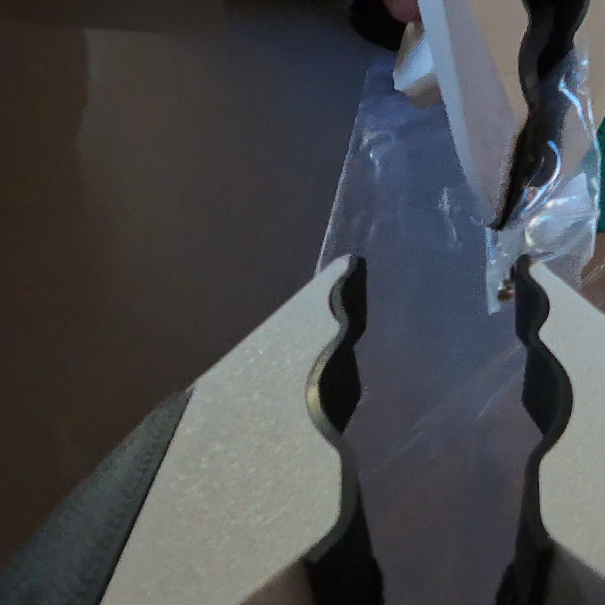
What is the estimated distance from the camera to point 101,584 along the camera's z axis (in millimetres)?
72

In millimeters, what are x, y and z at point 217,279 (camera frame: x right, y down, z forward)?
(-25, -7, 215)

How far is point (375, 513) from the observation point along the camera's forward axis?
0.542 feet

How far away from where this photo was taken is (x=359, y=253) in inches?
8.39

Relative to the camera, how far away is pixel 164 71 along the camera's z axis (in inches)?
10.81

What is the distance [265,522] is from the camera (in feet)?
0.247

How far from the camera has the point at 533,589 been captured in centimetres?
7.2

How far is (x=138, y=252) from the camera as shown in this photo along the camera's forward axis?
22.5 cm

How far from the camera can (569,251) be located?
12.7 centimetres

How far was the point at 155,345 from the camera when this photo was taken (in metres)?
0.205
